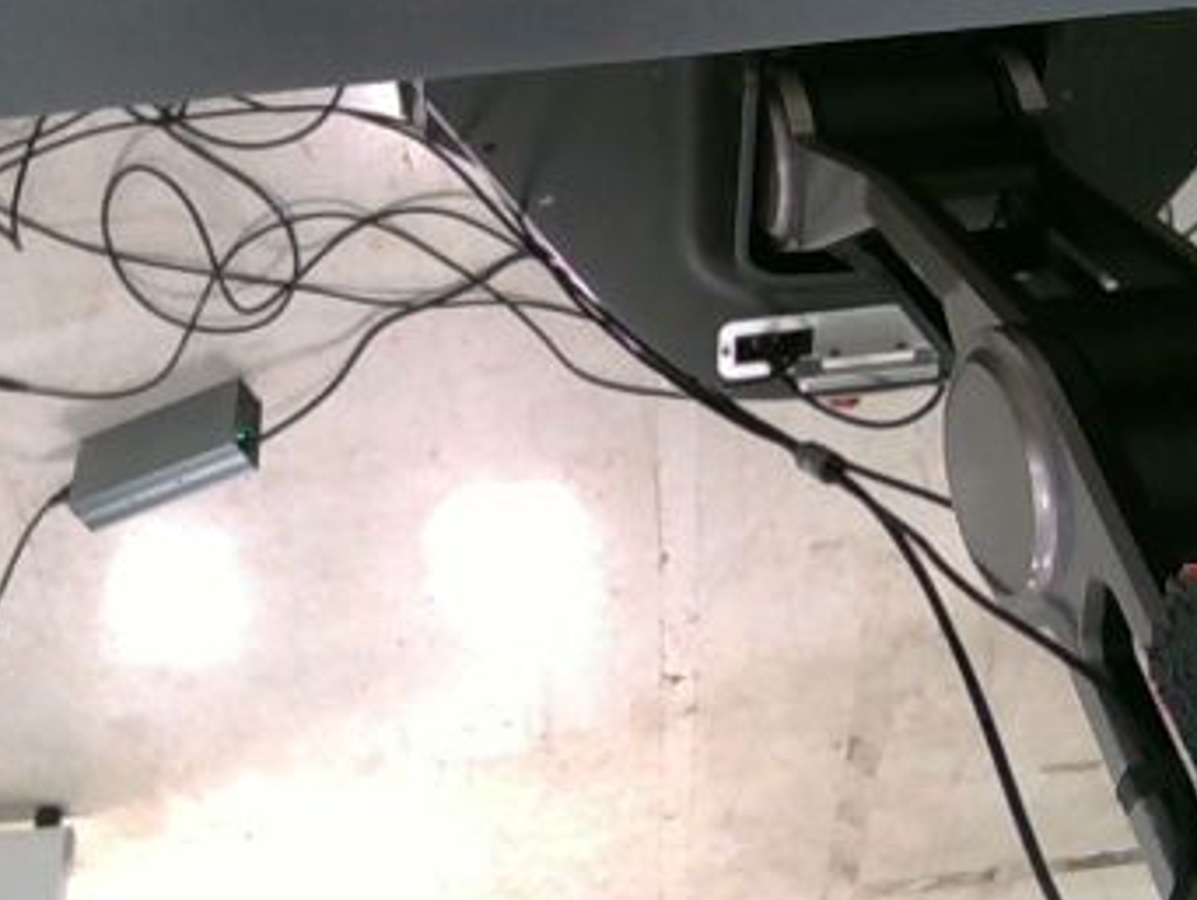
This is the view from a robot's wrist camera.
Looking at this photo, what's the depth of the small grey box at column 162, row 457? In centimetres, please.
140.9

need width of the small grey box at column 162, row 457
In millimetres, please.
96

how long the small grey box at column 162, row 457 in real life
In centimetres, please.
21.5

